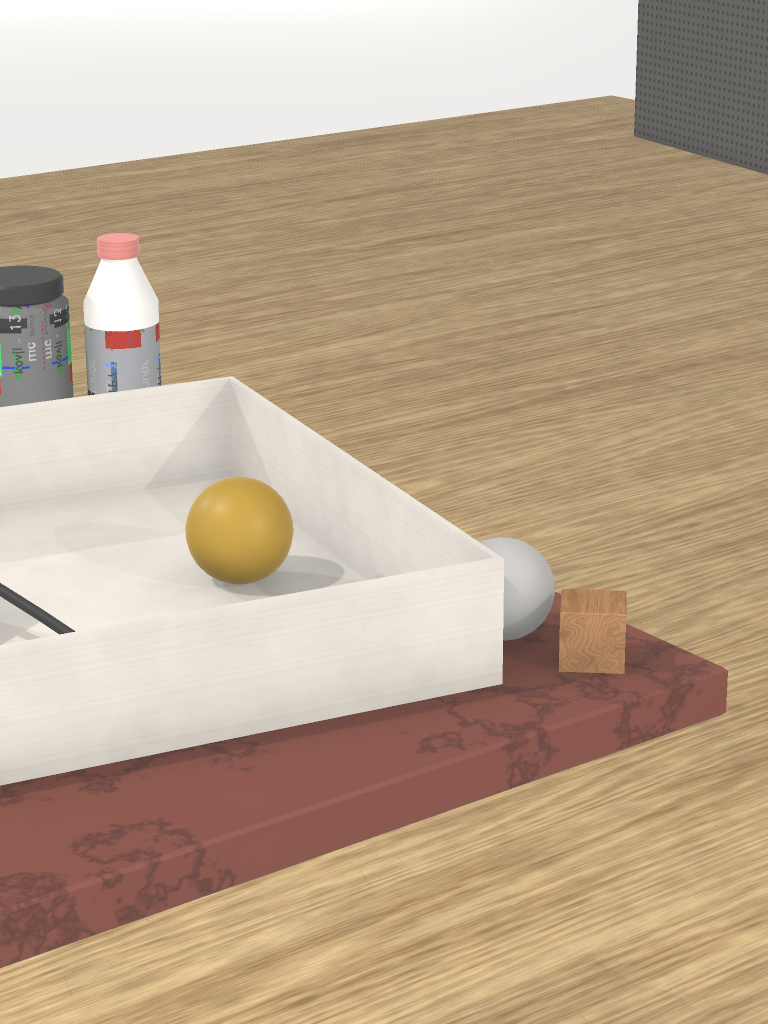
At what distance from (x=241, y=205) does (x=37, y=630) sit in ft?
15.467

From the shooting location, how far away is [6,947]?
105.7 cm

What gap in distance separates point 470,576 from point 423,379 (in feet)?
10.563

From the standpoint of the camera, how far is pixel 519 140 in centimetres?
683.8

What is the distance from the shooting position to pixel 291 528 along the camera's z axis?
4.638ft

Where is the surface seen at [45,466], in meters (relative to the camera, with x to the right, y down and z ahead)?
(-0.230, -0.031, 1.559)

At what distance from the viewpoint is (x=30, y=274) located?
1.667 m

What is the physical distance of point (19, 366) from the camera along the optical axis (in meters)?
1.649

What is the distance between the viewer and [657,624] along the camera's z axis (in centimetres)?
328.6

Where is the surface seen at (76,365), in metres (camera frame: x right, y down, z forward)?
(-0.612, -0.291, 4.567)

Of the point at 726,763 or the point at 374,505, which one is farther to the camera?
the point at 726,763

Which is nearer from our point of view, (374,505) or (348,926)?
(374,505)

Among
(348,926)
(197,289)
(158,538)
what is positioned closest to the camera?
(158,538)

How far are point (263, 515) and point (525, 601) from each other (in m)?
0.180

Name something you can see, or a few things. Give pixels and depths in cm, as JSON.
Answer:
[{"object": "ball", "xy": [239, 530], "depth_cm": 138.8}, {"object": "block", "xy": [592, 631], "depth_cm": 129.2}]

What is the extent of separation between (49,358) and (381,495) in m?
0.372

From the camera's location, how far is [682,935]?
2.464 meters

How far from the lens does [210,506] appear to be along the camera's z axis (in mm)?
1396
